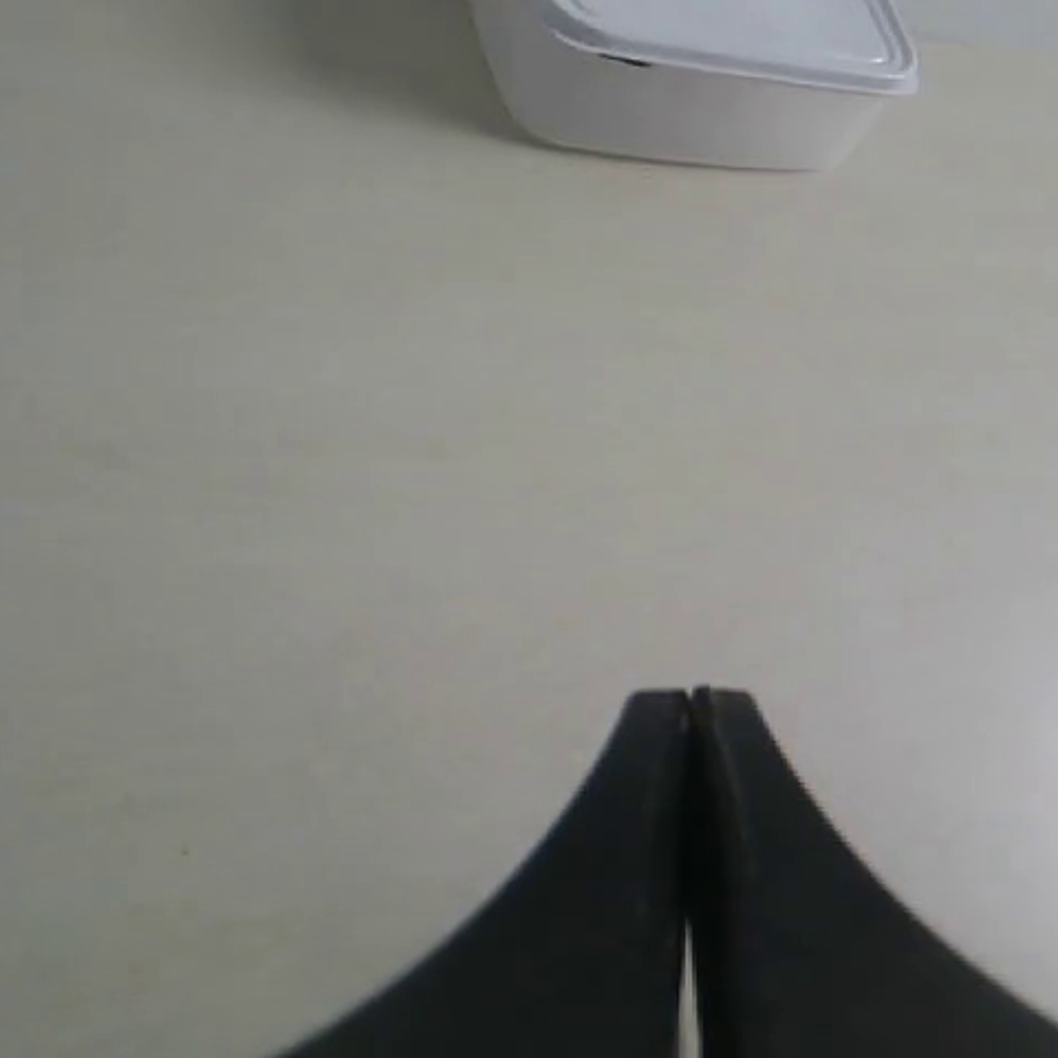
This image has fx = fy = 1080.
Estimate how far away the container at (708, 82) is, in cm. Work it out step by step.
Real size ≈ 18.7 cm
Edge pixels: (499, 84), (915, 84)
Size in pixels = 915 - 499 = 416 px
Distance = focal length * real size / size in pixels = 1080 * 18.7 / 416 = 48.5 cm
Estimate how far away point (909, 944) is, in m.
0.071
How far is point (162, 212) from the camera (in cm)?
36.6
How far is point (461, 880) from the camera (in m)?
0.295
